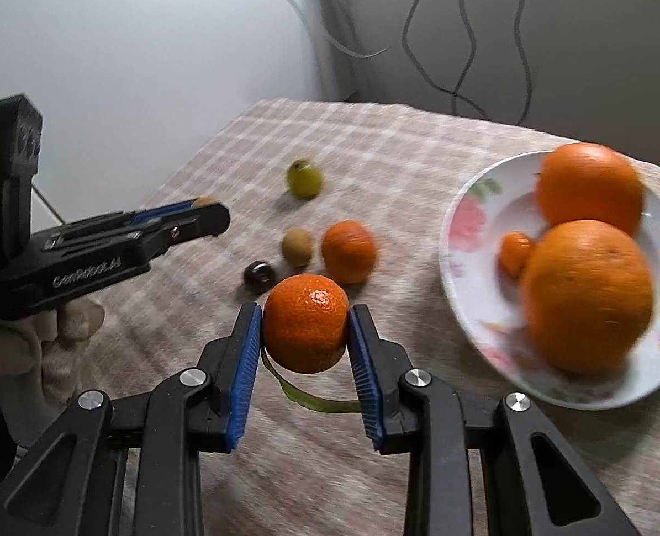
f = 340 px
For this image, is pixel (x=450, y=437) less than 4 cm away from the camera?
Nope.
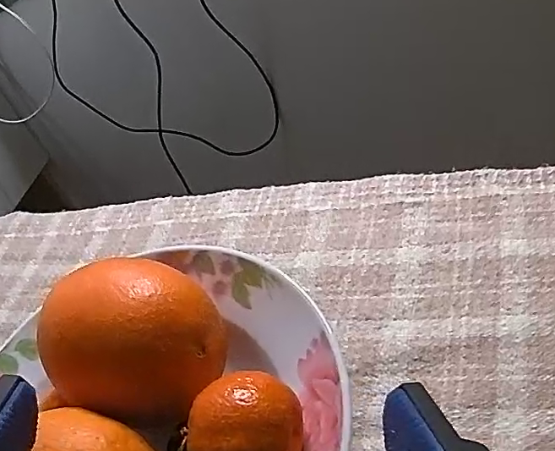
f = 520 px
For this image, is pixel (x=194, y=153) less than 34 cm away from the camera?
Nope.
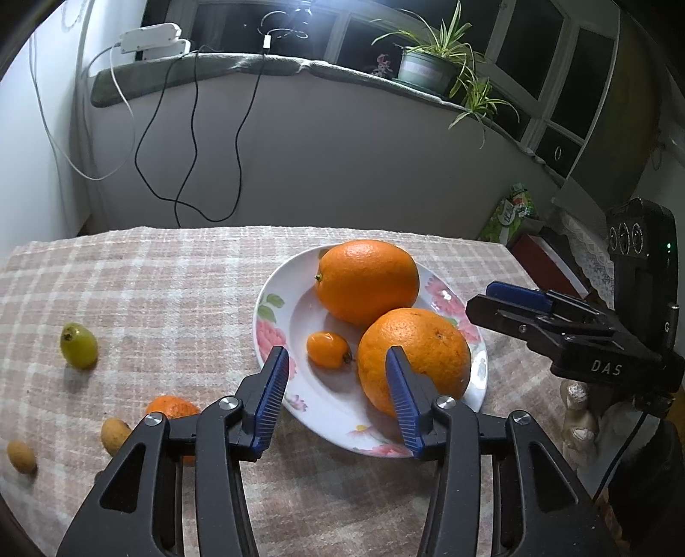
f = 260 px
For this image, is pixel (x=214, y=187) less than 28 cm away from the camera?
Nope.
